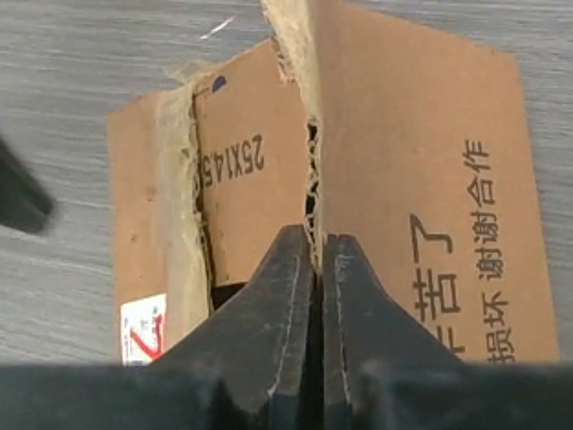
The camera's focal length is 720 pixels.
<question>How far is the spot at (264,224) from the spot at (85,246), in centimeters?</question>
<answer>20.8 centimeters</answer>
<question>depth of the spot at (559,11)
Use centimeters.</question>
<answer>35.1 centimeters</answer>
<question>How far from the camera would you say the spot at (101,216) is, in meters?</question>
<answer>0.412 meters</answer>
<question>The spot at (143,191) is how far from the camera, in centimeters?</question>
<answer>28.9 centimeters</answer>
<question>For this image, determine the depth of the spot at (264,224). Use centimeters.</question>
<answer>23.3 centimeters</answer>
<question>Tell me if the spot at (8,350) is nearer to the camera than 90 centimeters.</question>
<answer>Yes</answer>
